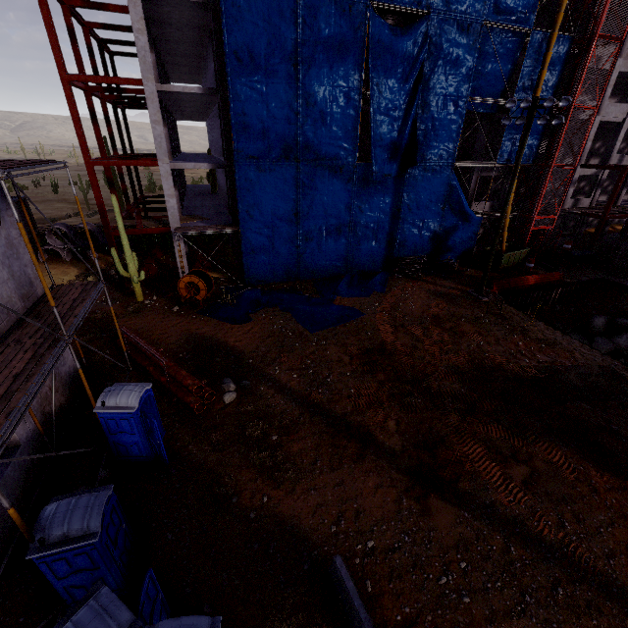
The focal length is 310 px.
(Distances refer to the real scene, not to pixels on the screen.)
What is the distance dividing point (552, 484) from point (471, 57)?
962 inches

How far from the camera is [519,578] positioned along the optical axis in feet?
24.3

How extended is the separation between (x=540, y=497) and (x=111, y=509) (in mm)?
11320

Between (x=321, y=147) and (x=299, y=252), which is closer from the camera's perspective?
(x=321, y=147)

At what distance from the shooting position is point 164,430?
1087cm

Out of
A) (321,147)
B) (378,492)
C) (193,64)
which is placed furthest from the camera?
(193,64)

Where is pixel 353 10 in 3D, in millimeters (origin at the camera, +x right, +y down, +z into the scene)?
(2175, -16624, 17188)

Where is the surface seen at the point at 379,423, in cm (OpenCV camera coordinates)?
(240, 402, 1155)

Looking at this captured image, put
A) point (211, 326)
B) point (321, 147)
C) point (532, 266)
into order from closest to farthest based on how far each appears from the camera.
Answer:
point (211, 326)
point (321, 147)
point (532, 266)

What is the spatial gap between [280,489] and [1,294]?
9.51 meters

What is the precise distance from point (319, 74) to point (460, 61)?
9.69 metres

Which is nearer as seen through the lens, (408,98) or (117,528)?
(117,528)

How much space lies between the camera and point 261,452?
10305mm

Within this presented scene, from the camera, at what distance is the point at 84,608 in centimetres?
495

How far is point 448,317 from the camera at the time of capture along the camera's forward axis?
744 inches

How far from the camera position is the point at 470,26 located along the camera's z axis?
1944cm

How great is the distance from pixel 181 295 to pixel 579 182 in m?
44.2

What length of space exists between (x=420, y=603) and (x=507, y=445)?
6.17 metres

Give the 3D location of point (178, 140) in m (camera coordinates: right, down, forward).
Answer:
(-15.20, -19.37, 35.12)

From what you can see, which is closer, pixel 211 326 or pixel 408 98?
pixel 211 326

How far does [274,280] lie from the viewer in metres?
22.9

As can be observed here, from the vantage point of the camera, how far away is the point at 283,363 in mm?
14547

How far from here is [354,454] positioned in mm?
10328
